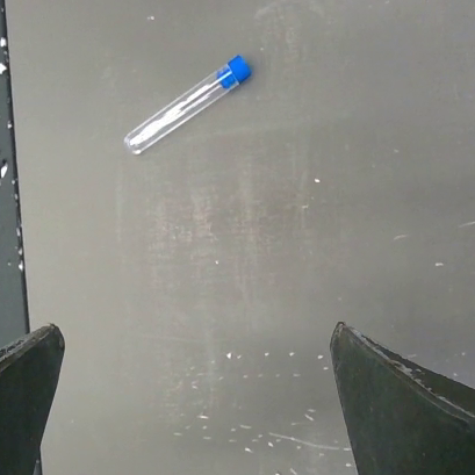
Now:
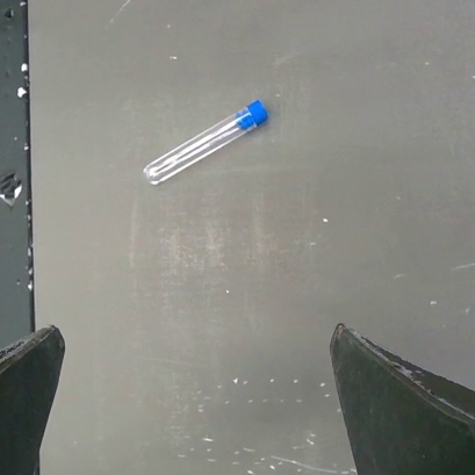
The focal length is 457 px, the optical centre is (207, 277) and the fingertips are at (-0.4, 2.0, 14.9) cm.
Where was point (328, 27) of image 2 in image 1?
out of view
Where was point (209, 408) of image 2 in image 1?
[203, 384]
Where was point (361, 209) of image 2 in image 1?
[356, 166]
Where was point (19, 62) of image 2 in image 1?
out of view
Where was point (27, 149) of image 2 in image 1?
[10, 126]
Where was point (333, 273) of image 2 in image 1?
[328, 237]
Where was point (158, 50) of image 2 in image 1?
[135, 11]
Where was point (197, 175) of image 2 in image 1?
[181, 141]
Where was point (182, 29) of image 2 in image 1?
out of view
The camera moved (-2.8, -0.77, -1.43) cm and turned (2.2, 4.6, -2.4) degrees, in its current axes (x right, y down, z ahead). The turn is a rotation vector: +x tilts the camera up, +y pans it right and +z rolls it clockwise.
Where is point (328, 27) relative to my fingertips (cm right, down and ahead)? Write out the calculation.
Same point in image 1: out of view, so can't triangulate
Estimated depth: about 27.5 cm
Right of the camera: about 7.3 cm
Down from the camera: about -15.3 cm
Offset = (right, down, depth) - fingertips = (7.3, -15.3, 27.5) - (-0.4, 2.0, 14.9) = (7.7, -17.3, 12.6) cm
Is that point where the fingertips would close? no
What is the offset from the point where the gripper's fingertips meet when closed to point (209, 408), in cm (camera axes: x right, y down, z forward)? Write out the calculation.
Same point in image 1: (203, 384)
Lens distortion: small
Corrected for the turn = (203, 384) rotated by (-2.2, -4.6, 2.4) degrees = (161, 402)
Parallax in x = 161 - 209 = -48 px
Pixels from centre = 161 - 207 = -46 px
Depth = (focal length * move right - pixels from centre * move ahead) / parallax = (457 * (-2.8) - (-46) * (-1.43)) / (-48) = (-1279.6 - 65.78) / (-48) = -1345.38 / (-48) = 28.0 cm
Right of the camera = (x - centre x) * depth / focal length = (209 - 207) * 28.0 / 457 = 0.1 cm
Down from the camera = (y - centre y) * depth / focal length = (408 - 277) * 28.0 / 457 = 8.0 cm
Offset = (right, down, depth) - fingertips = (0.1, 8.0, 28.0) - (-0.4, 2.0, 14.9) = (0.5, 6.0, 13.1) cm
Is that point where the fingertips would close? no
